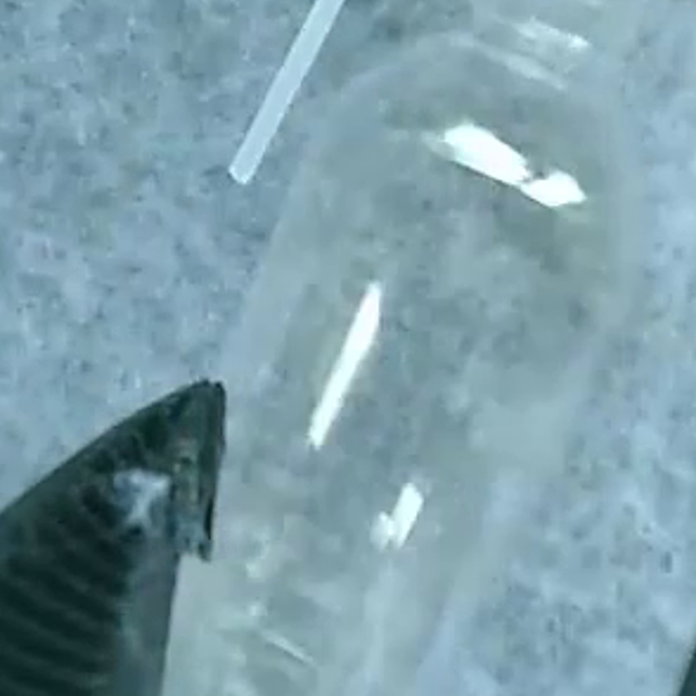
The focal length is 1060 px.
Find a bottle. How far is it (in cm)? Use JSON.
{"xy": [436, 299], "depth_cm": 14.9}
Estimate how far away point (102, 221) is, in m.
0.153
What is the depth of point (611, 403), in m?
0.149
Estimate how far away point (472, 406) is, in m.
0.152
